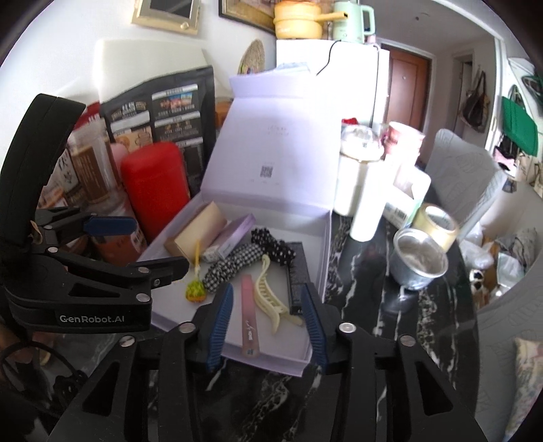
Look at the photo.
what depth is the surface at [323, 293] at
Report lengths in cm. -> 20.0
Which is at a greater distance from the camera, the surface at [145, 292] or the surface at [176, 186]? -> surface at [176, 186]
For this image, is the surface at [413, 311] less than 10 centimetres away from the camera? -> no
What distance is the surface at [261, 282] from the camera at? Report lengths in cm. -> 24.9
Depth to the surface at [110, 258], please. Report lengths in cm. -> 24.0
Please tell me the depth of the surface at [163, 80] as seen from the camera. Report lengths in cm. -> 26.5
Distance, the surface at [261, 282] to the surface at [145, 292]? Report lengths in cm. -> 16.8
